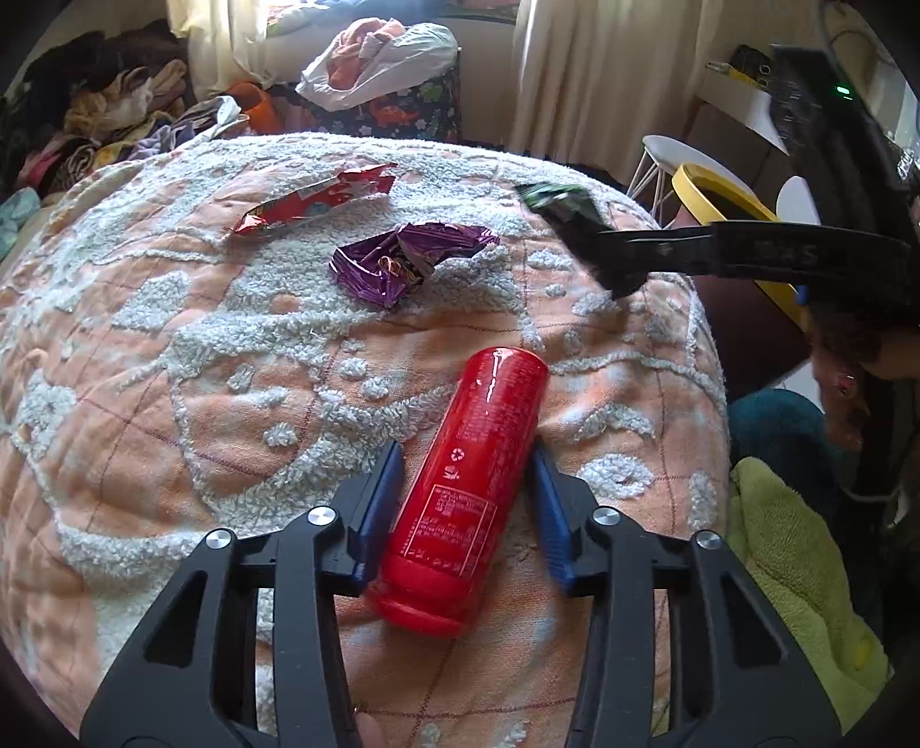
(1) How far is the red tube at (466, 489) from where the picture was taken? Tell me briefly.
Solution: About 9.1 centimeters.
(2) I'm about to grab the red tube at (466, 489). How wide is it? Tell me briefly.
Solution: Somewhere near 2.9 centimeters.
